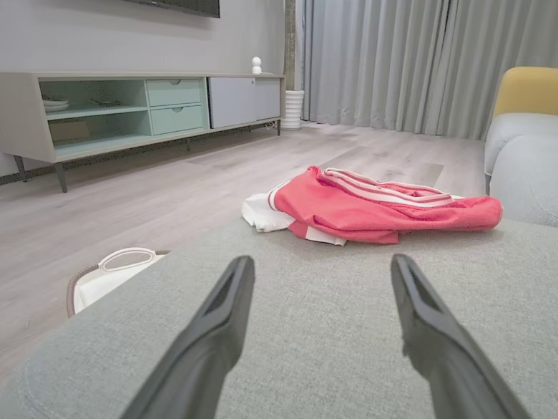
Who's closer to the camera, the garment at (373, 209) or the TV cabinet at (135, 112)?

the garment

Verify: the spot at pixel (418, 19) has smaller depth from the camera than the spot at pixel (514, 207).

no

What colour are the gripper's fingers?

Dark grey

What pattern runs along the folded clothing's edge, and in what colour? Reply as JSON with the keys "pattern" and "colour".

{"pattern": "stripes", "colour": "white"}

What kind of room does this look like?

A living room

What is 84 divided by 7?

12

